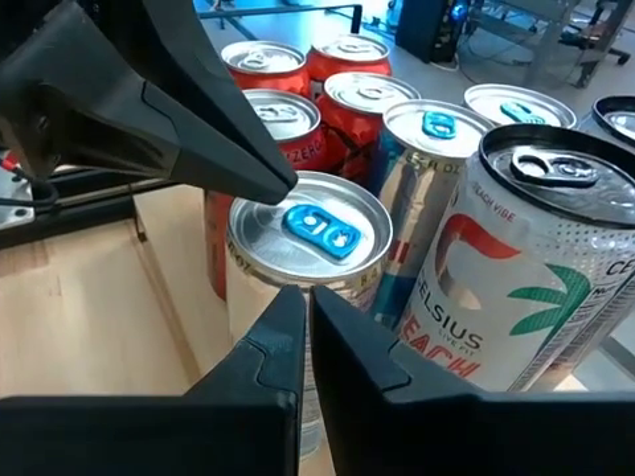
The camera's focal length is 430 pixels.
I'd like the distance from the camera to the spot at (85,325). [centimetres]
29.5 cm

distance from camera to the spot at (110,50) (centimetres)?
9.9 cm

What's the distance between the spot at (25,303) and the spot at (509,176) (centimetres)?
33.1 cm

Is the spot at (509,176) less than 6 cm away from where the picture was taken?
no

